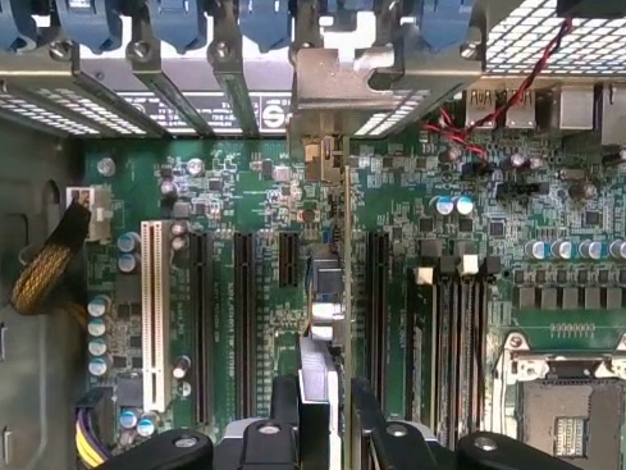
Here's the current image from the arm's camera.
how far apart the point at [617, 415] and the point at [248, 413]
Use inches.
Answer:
~6.9 in
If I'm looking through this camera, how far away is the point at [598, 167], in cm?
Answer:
~24.4 cm
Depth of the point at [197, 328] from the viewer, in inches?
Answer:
~9.1 in
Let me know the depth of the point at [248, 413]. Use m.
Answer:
~0.235 m
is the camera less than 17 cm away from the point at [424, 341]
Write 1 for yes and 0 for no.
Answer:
0
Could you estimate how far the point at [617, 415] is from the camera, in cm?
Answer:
~24.7 cm
